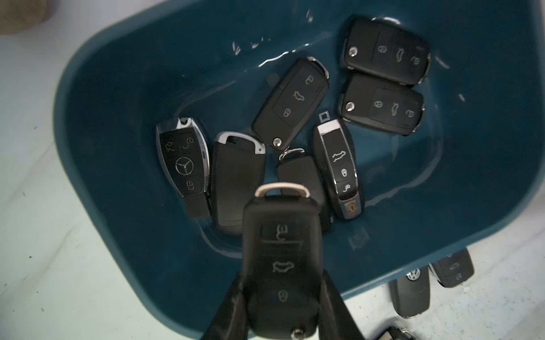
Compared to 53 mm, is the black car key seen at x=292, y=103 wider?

no

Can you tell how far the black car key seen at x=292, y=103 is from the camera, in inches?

approx. 5.3 in

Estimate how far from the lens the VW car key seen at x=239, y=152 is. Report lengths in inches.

approx. 5.5 in

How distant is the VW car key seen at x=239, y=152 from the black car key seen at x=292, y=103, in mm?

approx. 50 mm

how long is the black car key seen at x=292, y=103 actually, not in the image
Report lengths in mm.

approx. 69 mm

